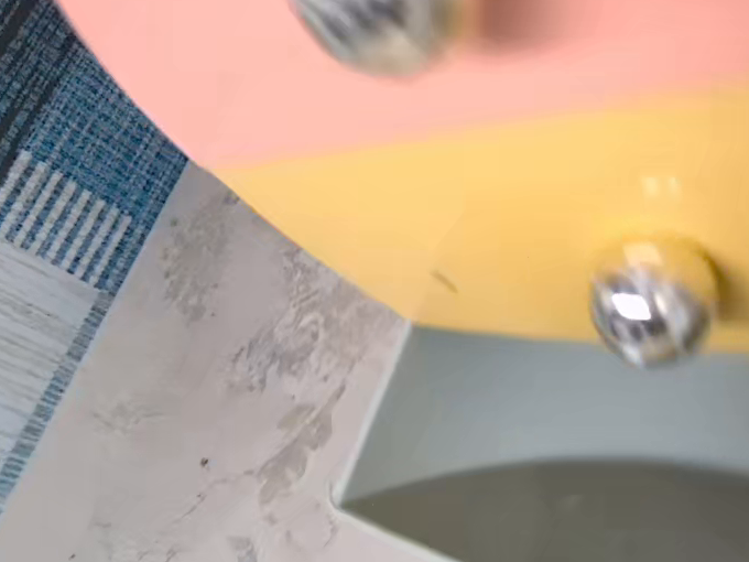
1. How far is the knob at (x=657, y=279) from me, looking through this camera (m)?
Around 0.111 m
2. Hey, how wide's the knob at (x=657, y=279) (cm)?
Around 1.9 cm
